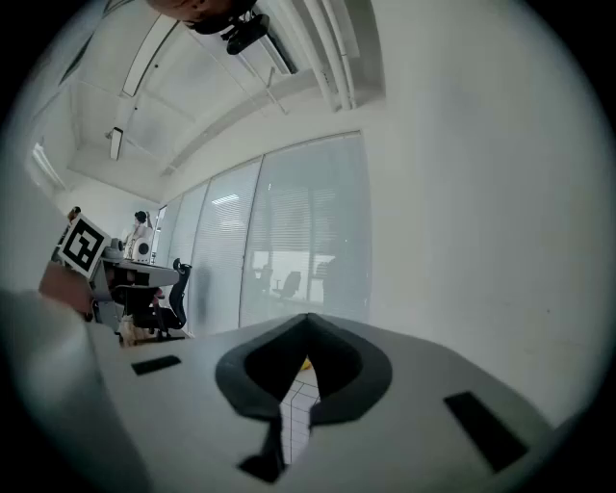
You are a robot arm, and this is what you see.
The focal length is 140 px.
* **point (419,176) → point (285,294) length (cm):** 128
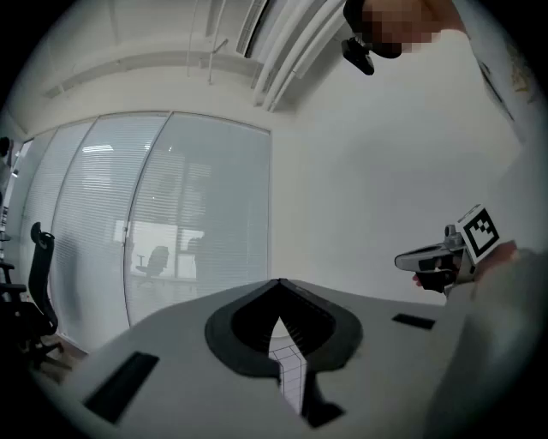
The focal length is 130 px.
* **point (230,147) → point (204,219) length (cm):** 65
